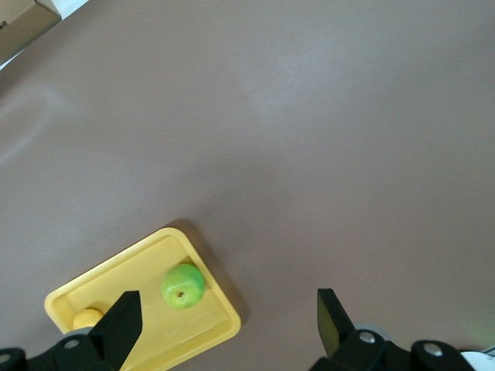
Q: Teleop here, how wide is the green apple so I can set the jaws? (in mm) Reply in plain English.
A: Something like 82 millimeters.
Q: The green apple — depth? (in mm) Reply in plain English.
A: Close to 554 millimeters.
